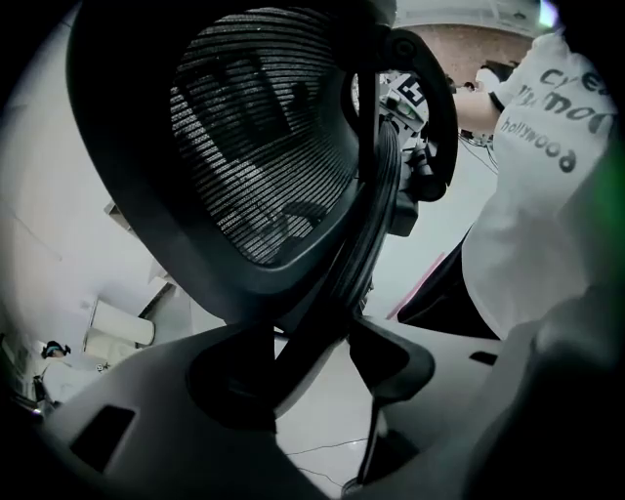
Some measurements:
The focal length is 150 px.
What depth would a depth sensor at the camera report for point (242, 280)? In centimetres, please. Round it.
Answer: 10 cm.
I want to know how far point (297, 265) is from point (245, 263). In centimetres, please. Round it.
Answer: 4 cm.
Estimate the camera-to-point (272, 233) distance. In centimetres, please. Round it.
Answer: 11 cm.
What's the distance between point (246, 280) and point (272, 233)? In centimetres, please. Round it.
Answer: 4 cm.
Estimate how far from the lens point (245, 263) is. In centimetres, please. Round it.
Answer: 10 cm.
